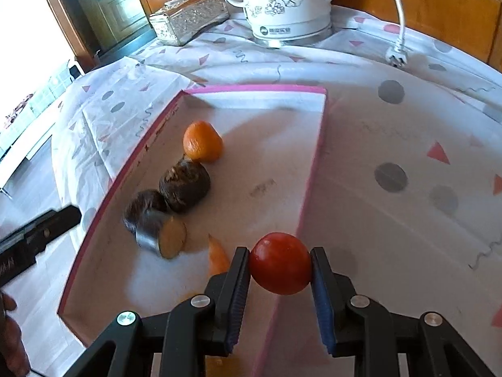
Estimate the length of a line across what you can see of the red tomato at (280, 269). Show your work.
Real size ≈ 3.0 cm
Endpoints: (280, 232), (280, 295)
Apparent size = 295 - 232 = 63 px
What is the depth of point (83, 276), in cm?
17.2
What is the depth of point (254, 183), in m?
0.22
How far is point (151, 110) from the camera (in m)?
0.33
